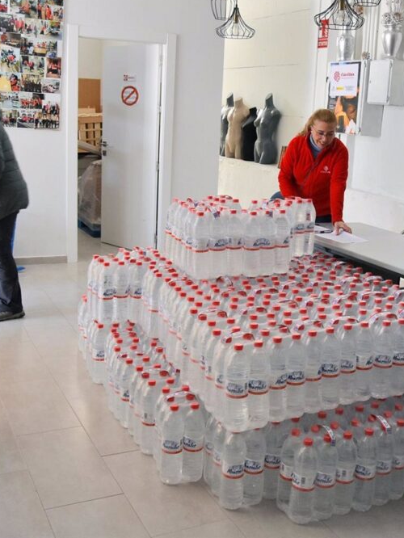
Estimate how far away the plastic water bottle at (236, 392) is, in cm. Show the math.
Endpoints: (237, 343), (235, 432)
Real size ≈ 34.5 cm
Size in pixels = √((237 − 235)² + (432 − 343)²) = 89 px
Focal length ≈ 670 px
Depth = focal length × real size / size in pixels = 670 × 34.5 / 89 = 259.7 cm
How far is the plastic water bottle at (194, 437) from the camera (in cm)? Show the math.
Endpoints: (195, 401), (191, 483)
Real size ≈ 36.1 cm
Size in pixels = √((195 − 191)² + (483 − 401)²) = 82 px
Depth = focal length × real size / size in pixels = 670 × 36.1 / 82 = 295.0 cm
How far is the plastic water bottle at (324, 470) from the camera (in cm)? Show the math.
Endpoints: (328, 432), (323, 519)
Real size ≈ 35.9 cm
Size in pixels = √((328 − 323)² + (519 − 432)²) = 87 px
Depth = focal length × real size / size in pixels = 670 × 35.9 / 87 = 276.5 cm
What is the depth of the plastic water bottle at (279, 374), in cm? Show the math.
Endpoints: (279, 335), (277, 422)
Real size ≈ 34.6 cm
Size in pixels = √((279 − 277)² + (422 − 335)²) = 87 px
Depth = focal length × real size / size in pixels = 670 × 34.6 / 87 = 266.5 cm
